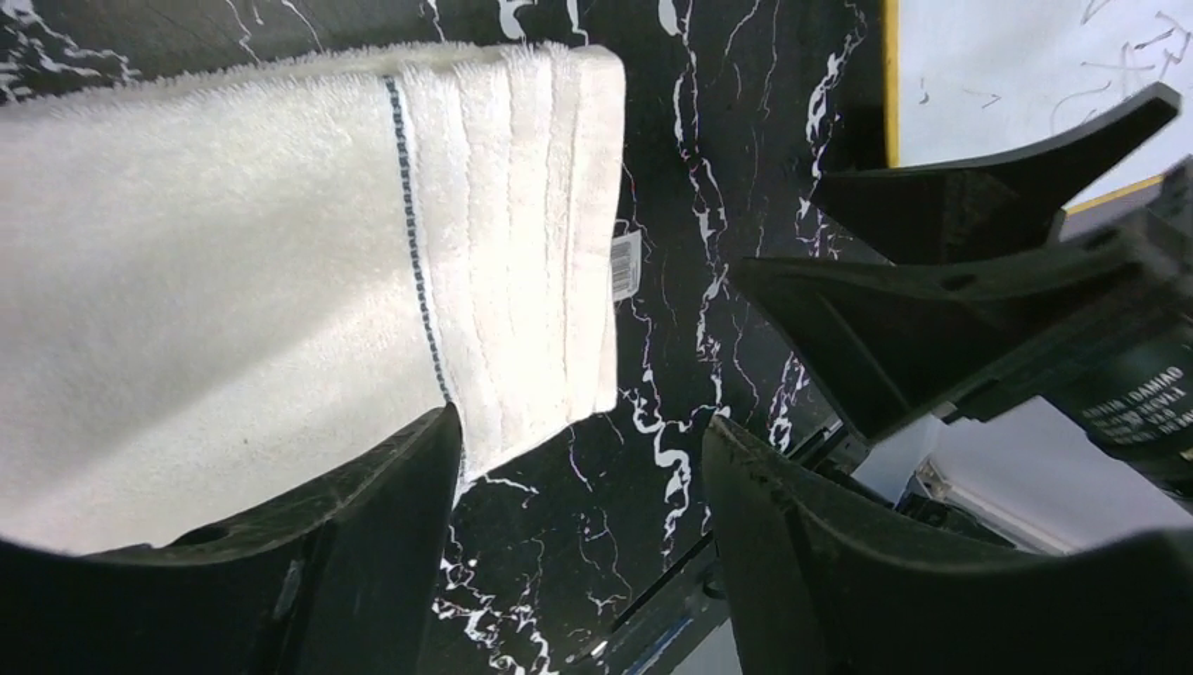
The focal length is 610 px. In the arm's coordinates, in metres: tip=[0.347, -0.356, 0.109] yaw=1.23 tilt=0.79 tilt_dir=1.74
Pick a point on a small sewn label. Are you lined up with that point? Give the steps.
Small sewn label: pixel (628, 245)
Where the gripper would land if lowered vertically: (436, 321)
Offset right in the picture ≈ 0.099 m
Offset up in the picture ≈ -0.003 m
Picture right, in the arm's axes = (cos(yaw), sin(yaw)) = (cos(1.23), sin(1.23)) = (0.334, 0.942)
Picture up, in the arm's axes = (-sin(yaw), cos(yaw)) = (-0.942, 0.334)
Move = offset right × picture right + offset up × picture up = 0.099 × (0.334, 0.942) + (-0.003) × (-0.942, 0.334) = (0.036, 0.092) m
New position = tip + move = (0.347, -0.356) + (0.036, 0.092) = (0.383, -0.264) m
Distance to move = √(0.036² + 0.092²) = 0.099 m
Lined up (within 0.02 m)? 0.099 ≥ 0.02, so no
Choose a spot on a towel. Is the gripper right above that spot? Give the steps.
Towel: pixel (308, 231)
Where the gripper would land if lowered vertically: (436, 321)
Offset right in the picture ≈ -0.033 m
Offset up in the picture ≈ 0.039 m
Picture right, in the arm's axes = (cos(yaw), sin(yaw)) = (cos(1.23), sin(1.23)) = (0.334, 0.942)
Picture up, in the arm's axes = (-sin(yaw), cos(yaw)) = (-0.942, 0.334)
Move = offset right × picture right + offset up × picture up = -0.033 × (0.334, 0.942) + 0.039 × (-0.942, 0.334) = (-0.048, -0.018) m
New position = tip + move = (0.347, -0.356) + (-0.048, -0.018) = (0.299, -0.374) m
Distance to move = √((-0.048)² + (-0.018)²) = 0.051 m
Lined up (within 0.02 m)? 0.051 ≥ 0.02, so no
